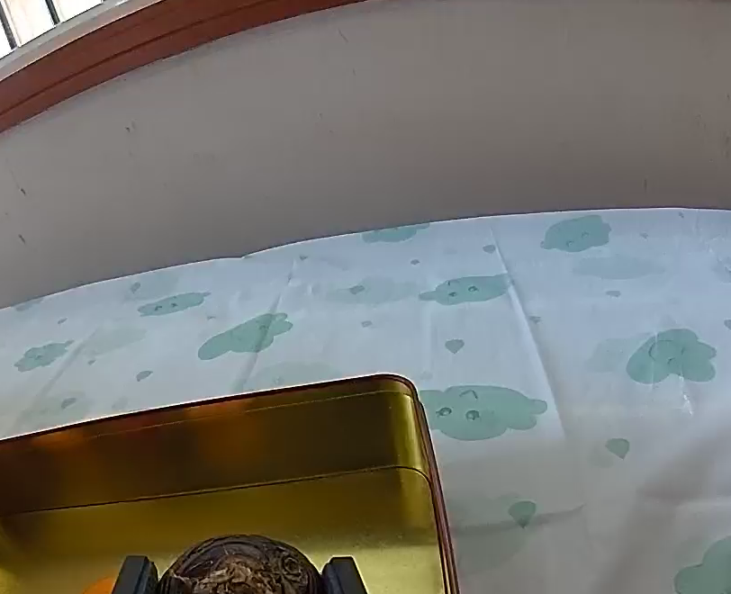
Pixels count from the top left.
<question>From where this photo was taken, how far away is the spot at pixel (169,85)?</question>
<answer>578 millimetres.</answer>
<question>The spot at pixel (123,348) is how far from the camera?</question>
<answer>Approximately 401 millimetres.</answer>
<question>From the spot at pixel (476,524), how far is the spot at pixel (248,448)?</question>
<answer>About 99 millimetres, straight-line.</answer>
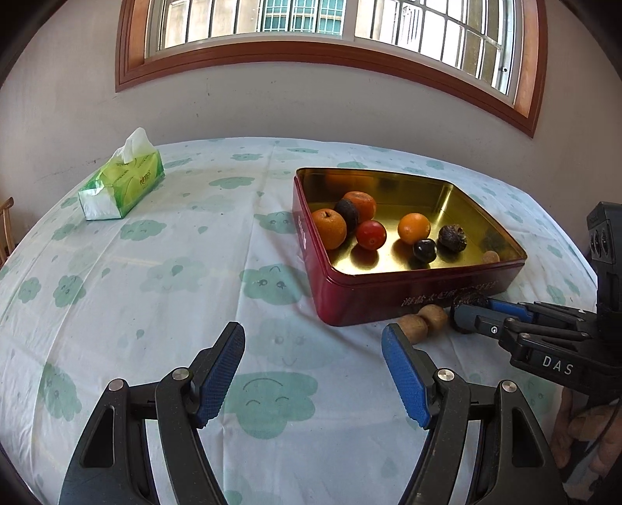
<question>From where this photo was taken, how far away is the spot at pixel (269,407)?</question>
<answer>120 millimetres.</answer>
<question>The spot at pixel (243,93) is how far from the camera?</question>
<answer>Approximately 560 millimetres.</answer>
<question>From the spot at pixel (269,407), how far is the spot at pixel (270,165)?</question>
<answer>About 379 millimetres, straight-line.</answer>
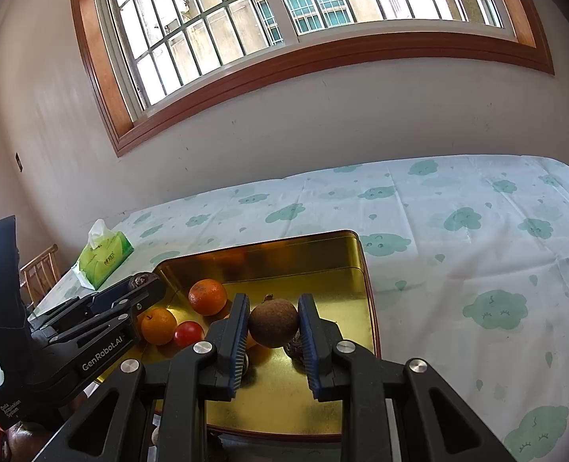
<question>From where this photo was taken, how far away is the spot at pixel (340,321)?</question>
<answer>199 millimetres.</answer>
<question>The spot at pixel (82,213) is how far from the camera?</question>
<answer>Approximately 1156 millimetres.</answer>
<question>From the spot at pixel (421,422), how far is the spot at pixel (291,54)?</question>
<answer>About 638 millimetres, straight-line.</answer>
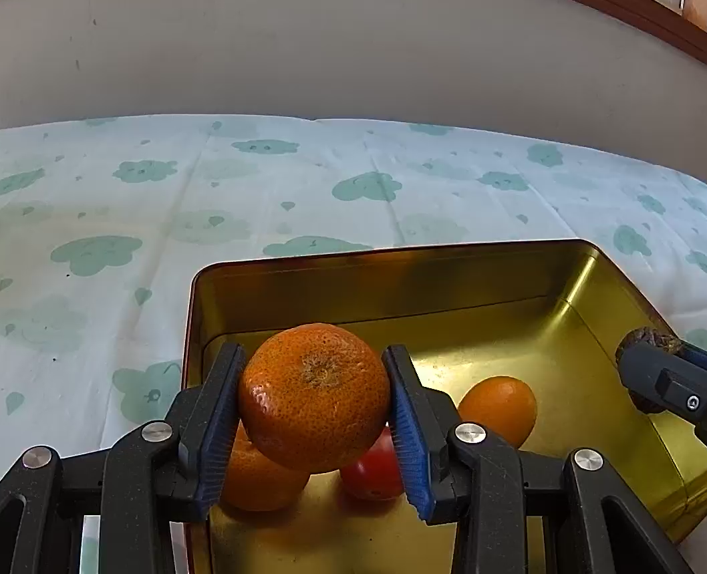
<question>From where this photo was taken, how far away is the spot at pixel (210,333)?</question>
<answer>199 millimetres.</answer>
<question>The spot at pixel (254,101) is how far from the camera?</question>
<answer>Approximately 548 millimetres.</answer>
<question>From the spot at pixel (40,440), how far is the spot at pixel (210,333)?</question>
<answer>About 106 millimetres, straight-line.</answer>
